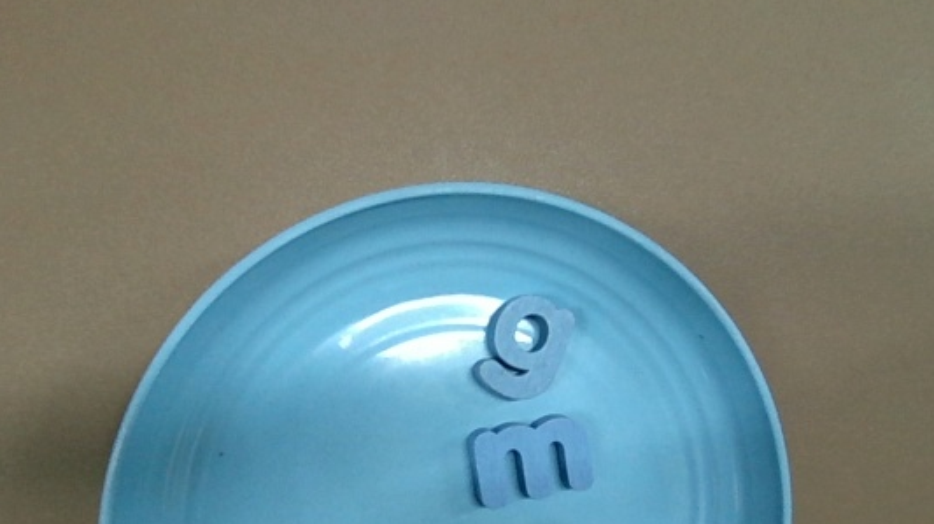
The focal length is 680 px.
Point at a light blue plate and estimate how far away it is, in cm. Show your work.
Pixel: (293, 467)
Endpoints: (109, 470), (785, 470)
Apparent span = 785 - 109 = 676 px
Actual span ≈ 19.0 cm
Distance from the camera = focal length * actual span / apparent span = 680 * 19.0 / 676 = 19.1 cm
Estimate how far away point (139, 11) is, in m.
0.193
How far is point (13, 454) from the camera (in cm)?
18.8
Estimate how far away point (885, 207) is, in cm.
24.0
